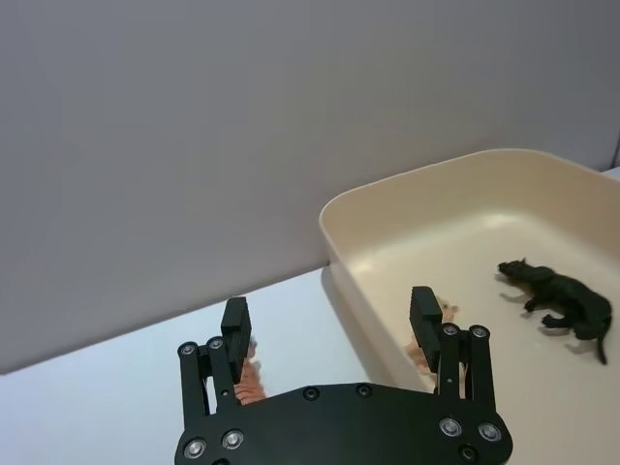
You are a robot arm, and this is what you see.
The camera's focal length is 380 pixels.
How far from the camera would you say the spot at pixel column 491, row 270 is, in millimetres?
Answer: 352mm
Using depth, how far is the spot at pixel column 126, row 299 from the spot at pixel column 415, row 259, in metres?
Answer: 0.273m
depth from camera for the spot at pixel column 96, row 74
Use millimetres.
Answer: 249mm
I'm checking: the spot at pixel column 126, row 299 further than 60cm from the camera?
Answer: nope
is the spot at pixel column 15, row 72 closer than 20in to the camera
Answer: yep
